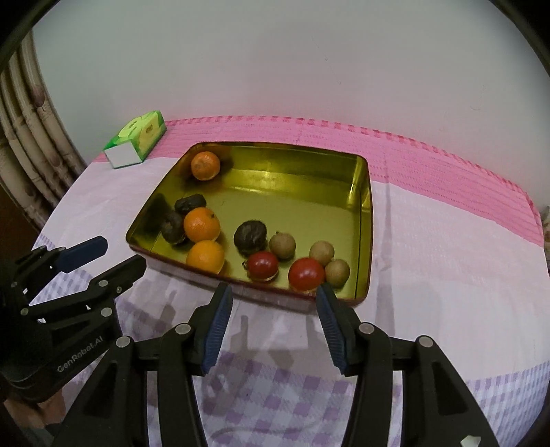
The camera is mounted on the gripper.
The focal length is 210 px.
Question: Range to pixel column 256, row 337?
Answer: 17.3 centimeters

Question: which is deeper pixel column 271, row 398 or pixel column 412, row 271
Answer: pixel column 412, row 271

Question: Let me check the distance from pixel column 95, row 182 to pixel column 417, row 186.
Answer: 63.6 centimeters

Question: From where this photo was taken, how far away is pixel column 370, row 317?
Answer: 17.2 centimeters

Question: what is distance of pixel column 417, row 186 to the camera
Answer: 26.1 centimeters

